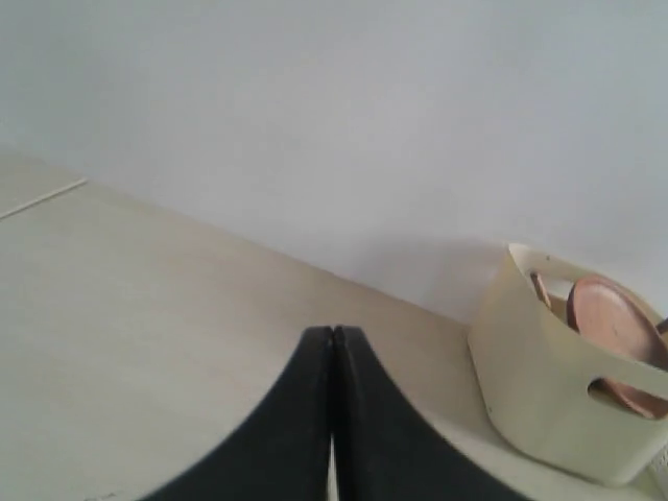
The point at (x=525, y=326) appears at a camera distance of 526 millimeters.
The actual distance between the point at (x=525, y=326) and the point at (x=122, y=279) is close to 420 millimeters.
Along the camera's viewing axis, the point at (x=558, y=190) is 645 millimeters out.
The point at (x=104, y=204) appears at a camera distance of 681 millimeters.
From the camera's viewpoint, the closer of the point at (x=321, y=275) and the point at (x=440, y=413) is the point at (x=440, y=413).
